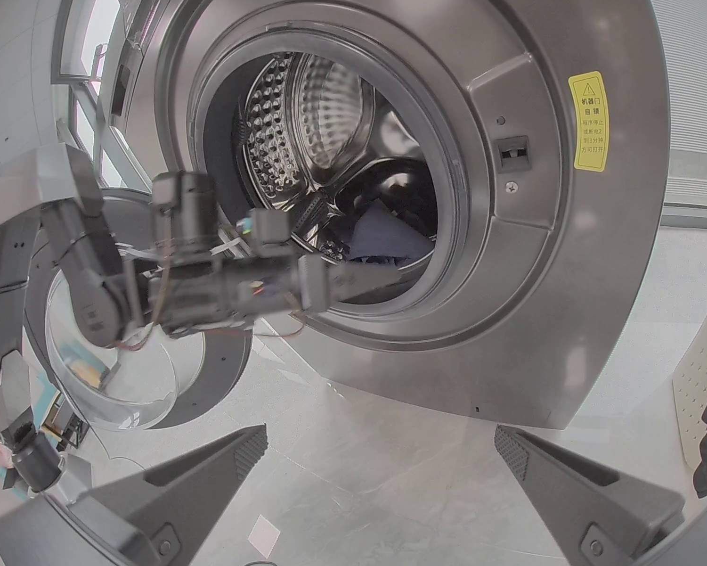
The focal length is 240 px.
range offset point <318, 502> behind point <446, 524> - 12.2 cm
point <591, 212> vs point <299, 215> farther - Point <299, 215>
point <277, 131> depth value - 48.9 cm
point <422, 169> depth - 42.9 cm
